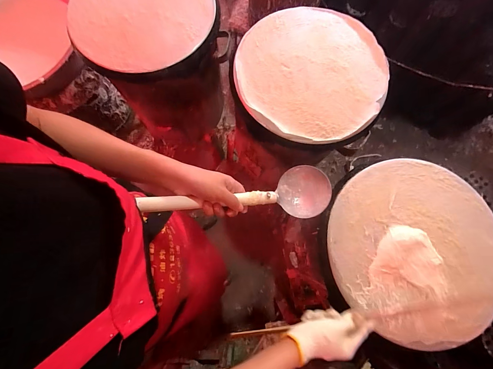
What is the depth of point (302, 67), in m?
0.612
